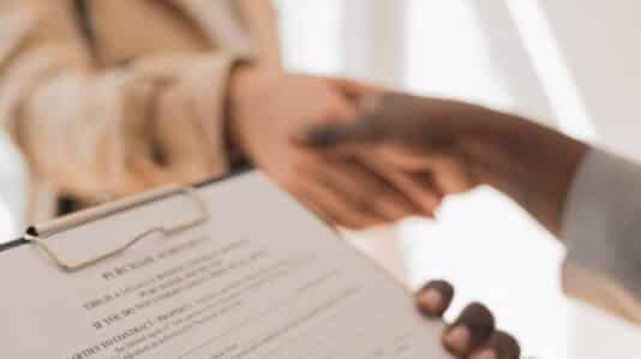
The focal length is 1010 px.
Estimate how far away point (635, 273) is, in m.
0.627
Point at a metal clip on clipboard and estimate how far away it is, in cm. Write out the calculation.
Position in the image: (113, 209)
Opposite edges: (27, 240), (202, 202)
Size in pixels = √((202 − 27)² + (240 − 202)²) = 179 px
Actual size ≈ 11.0 cm
Depth = focal length × actual size / size in pixels = 1010 × 11.0 / 179 = 62.1 cm
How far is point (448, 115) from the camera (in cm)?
68.1
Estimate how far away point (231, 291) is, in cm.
60.7
